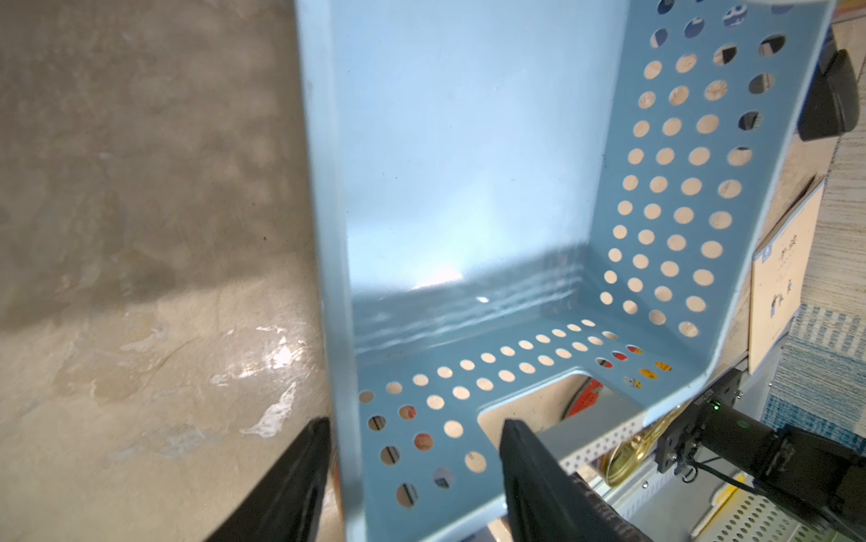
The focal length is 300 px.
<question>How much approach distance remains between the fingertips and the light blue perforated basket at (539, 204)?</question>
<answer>4.9 inches.</answer>
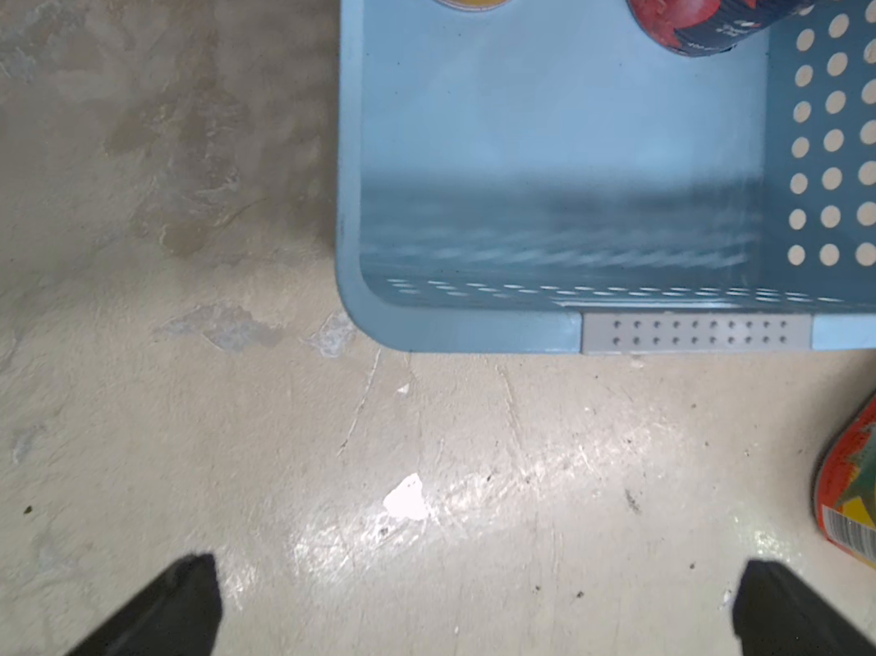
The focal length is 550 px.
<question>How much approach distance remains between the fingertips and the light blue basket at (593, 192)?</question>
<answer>6.6 inches.</answer>
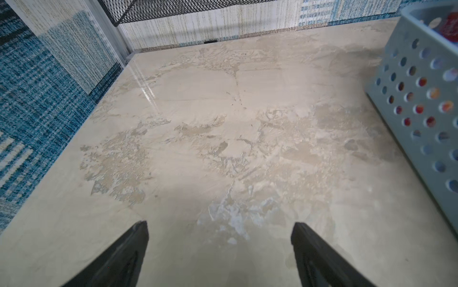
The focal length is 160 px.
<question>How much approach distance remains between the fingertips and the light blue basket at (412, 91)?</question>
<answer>3.2 inches.</answer>
